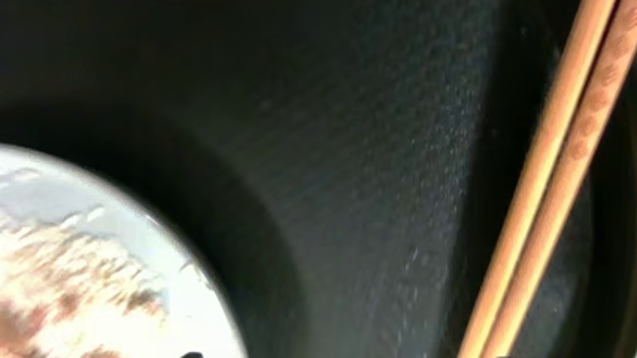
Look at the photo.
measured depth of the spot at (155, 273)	19 centimetres
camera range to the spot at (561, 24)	14 centimetres
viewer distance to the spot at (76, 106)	18 centimetres
